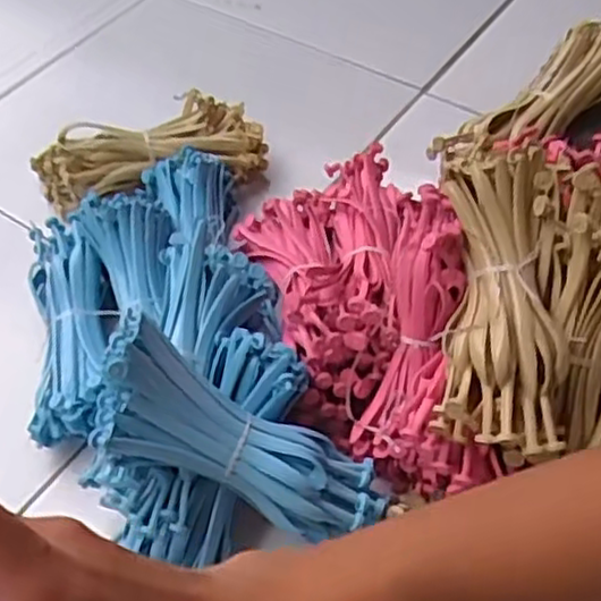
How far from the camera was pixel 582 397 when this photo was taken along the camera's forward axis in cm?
51.9

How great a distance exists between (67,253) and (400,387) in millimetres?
308

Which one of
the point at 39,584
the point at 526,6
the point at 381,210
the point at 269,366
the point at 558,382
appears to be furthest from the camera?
the point at 526,6

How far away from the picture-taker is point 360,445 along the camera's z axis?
56.7 centimetres

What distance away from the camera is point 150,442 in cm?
49.3

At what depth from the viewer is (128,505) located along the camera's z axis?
52.2 cm

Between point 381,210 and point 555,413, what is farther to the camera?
point 381,210

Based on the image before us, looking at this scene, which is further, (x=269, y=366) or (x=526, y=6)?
(x=526, y=6)

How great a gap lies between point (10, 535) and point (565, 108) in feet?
2.19

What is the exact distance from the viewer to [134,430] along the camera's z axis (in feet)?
1.61

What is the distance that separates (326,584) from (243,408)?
0.28 metres

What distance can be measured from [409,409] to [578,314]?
0.396 ft

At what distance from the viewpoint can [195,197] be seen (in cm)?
70.3

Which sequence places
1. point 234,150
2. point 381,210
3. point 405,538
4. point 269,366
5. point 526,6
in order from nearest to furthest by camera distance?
point 405,538, point 269,366, point 381,210, point 234,150, point 526,6

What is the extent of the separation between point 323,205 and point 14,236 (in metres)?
0.32

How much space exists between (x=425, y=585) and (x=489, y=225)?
12.35 inches

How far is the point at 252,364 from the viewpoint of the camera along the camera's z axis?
55.9 cm

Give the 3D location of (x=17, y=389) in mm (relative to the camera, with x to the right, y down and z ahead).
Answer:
(-307, 97, 851)

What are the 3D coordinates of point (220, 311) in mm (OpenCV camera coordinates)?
(-59, 8, 579)

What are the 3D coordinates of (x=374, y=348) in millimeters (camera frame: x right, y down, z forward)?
(54, 35, 580)

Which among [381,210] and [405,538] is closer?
[405,538]

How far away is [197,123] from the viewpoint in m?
0.76

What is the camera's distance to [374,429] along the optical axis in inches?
21.81
